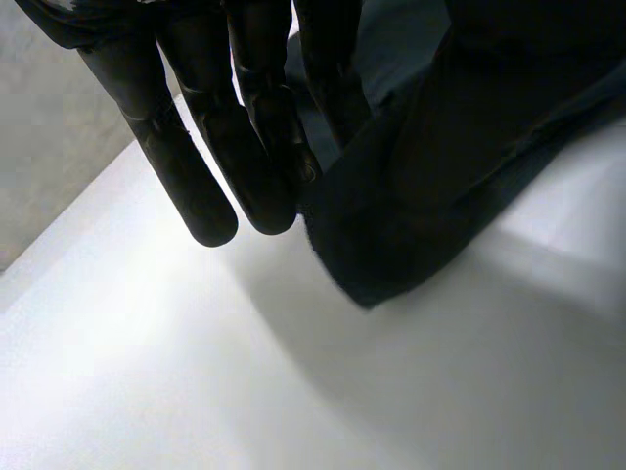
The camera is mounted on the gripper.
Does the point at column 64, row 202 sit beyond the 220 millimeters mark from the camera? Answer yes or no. yes
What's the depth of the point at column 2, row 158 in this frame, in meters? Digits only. 0.472
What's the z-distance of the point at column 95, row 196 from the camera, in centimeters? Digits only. 46.6
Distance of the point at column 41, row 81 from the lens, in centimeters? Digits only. 46.4
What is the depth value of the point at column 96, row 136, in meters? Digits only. 0.514
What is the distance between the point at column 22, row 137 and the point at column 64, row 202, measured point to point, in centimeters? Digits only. 9.2
